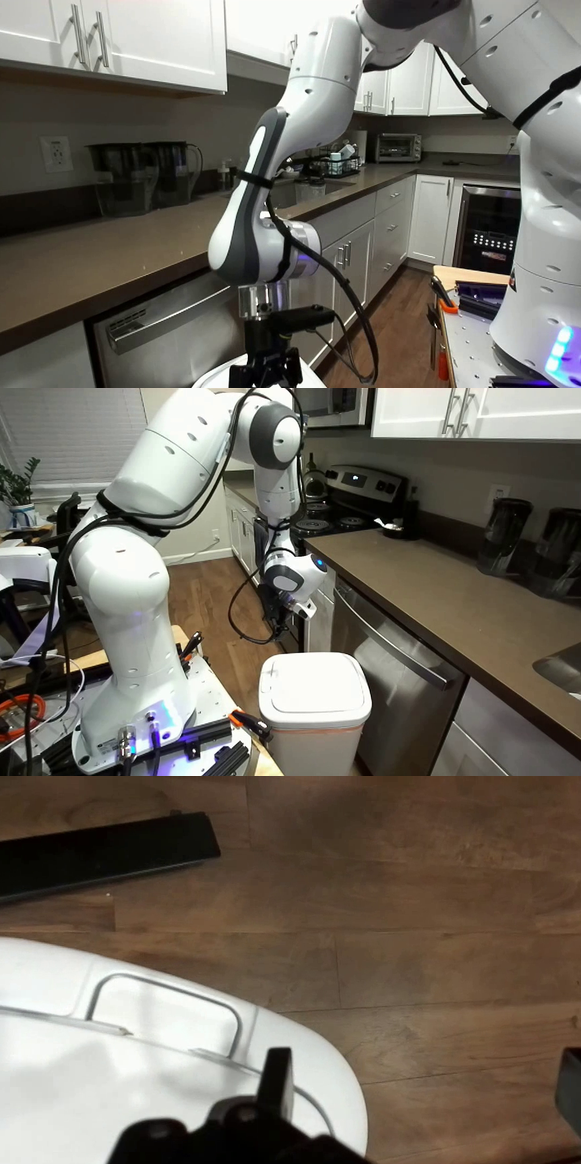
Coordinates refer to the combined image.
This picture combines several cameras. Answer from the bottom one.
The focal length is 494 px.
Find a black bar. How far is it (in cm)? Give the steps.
Location: (57, 864)
Opposite edges: (52, 834), (62, 890)
Apparent size = √((62 - 52)² + (890 - 834)²) = 57 px
Actual size ≈ 8.3 cm
Distance from the camera = focal length × actual size / apparent size = 494 × 8.3 / 57 = 71.9 cm
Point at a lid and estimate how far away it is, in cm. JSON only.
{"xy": [38, 1091], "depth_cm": 26.3}
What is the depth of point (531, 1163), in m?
1.100
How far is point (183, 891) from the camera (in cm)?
87.4
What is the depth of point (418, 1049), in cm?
101.9
